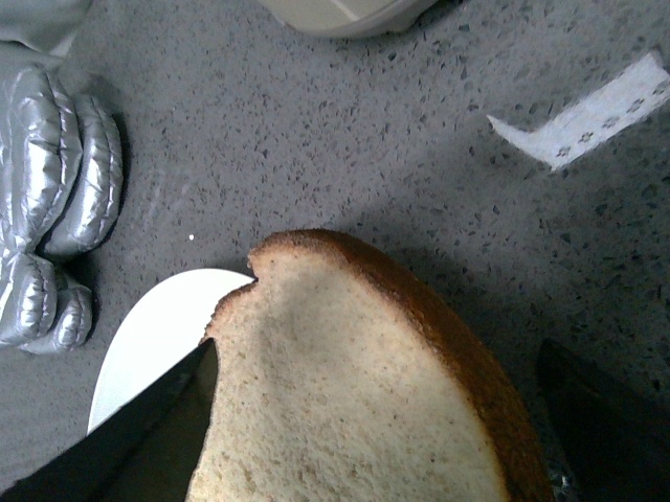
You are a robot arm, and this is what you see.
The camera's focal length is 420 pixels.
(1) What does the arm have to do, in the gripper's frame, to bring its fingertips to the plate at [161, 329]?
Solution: left by 0.087 metres, down by 0.053 metres and forward by 0.070 metres
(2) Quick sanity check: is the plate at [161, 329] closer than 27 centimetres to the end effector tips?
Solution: yes
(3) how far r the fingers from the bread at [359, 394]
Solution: 0.012 metres
